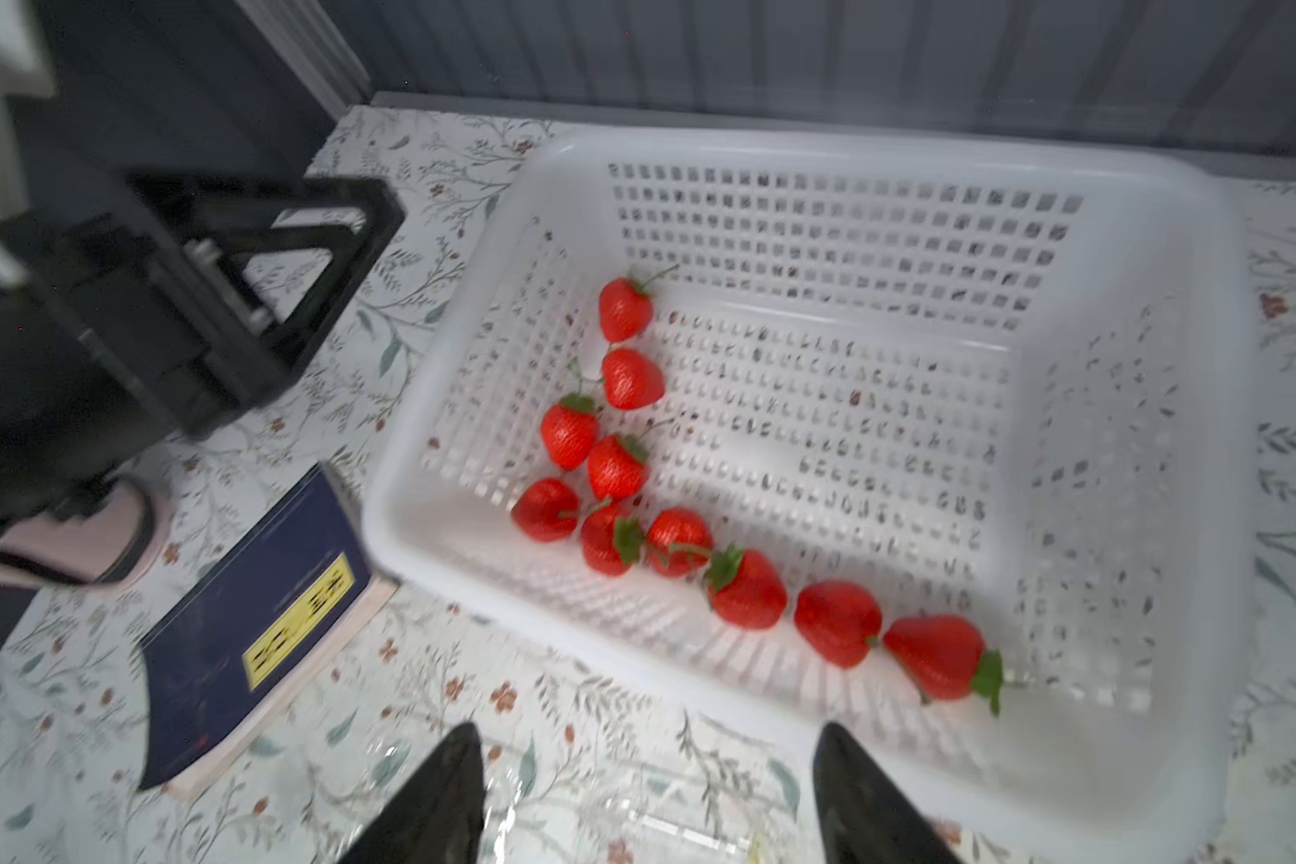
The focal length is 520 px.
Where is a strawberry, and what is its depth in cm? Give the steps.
Pixel: (839, 614)
Opposite edges: (812, 646), (866, 591)
Apparent span = √((866 − 812)² + (646 − 591)²) = 77 px
True span ≈ 3.8 cm
Depth = focal length × true span ÷ apparent span = 520 × 3.8 ÷ 77 = 25.7 cm
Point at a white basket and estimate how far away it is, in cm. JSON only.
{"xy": [947, 337], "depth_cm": 32.1}
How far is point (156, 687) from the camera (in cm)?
37.1
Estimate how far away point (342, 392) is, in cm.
44.2
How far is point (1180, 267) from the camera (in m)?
0.214
